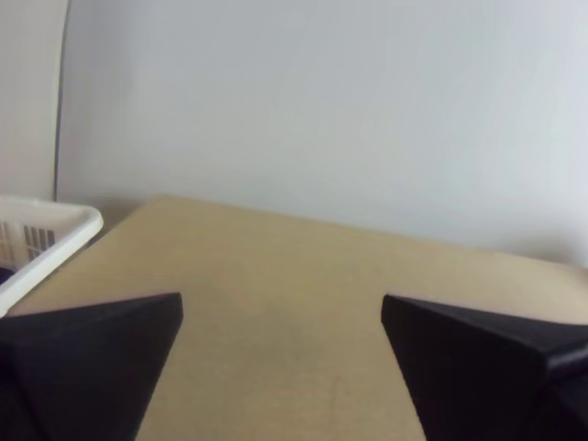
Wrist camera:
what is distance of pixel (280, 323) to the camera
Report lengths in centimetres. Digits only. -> 30.6
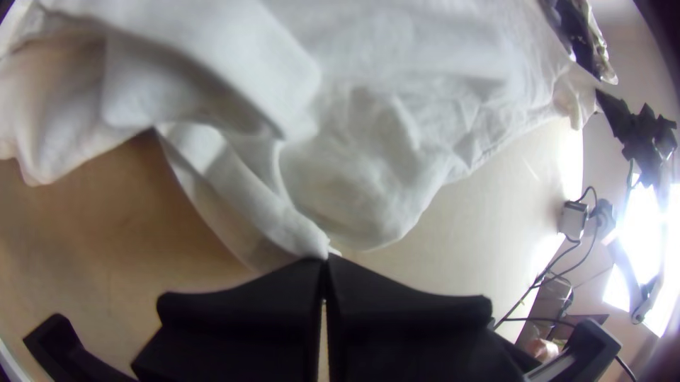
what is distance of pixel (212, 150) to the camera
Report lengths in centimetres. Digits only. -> 10.2
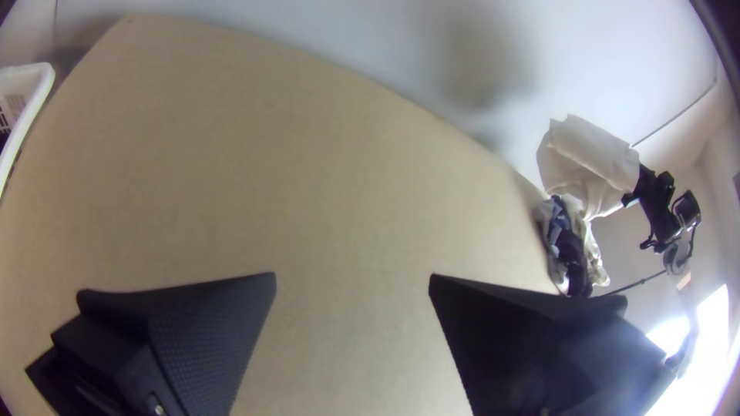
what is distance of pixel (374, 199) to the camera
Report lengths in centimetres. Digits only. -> 30.8
